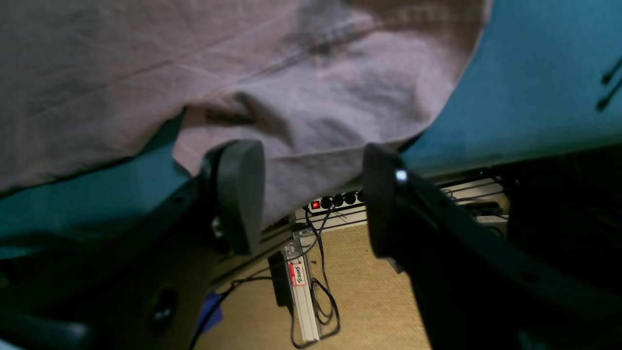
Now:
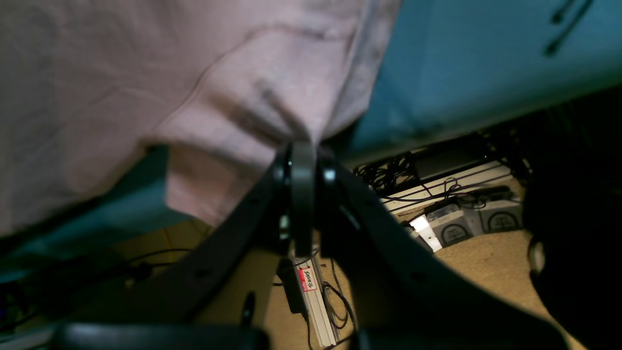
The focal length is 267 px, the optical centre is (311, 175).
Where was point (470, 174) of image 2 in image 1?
[464, 188]
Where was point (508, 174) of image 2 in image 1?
[500, 191]
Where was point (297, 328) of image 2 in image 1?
[282, 321]
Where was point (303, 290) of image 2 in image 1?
[292, 285]
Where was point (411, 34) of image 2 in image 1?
[478, 72]
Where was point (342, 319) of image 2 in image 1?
[327, 315]
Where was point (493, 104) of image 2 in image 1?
[544, 145]
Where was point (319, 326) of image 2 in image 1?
[303, 320]
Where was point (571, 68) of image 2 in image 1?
[615, 123]
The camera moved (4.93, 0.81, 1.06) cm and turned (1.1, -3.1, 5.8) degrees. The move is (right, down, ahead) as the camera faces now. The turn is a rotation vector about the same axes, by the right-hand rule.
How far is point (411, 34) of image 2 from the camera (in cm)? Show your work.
Same point in image 1: (478, 72)
Lens distortion: small
With the camera's turn undone = (478, 72) rotated by (-1.1, 3.1, -5.8) degrees = (486, 57)
Shift in x = 486 - 411 = 75 px
Pixels from centre = 486 - 311 = 175 px
Depth = (focal length * move right - pixels from centre * move ahead) / shift = (267 * 4.93 - 175 * 1.06) / 75 = (1316.31 - 185.5) / 75 = 1130.81 / 75 = 15.1 cm
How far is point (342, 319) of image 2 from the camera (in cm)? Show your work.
Same point in image 1: (327, 315)
Lens distortion: small
With the camera's turn undone = (327, 315) rotated by (-1.1, 3.1, -5.8) degrees = (356, 319)
Shift in x = 356 - 342 = 14 px
Pixels from centre = 356 - 311 = 45 px
Depth = (focal length * move right - pixels from centre * move ahead) / shift = (267 * 4.93 - 45 * 1.06) / 14 = (1316.31 - 47.7) / 14 = 1268.61 / 14 = 90.6 cm
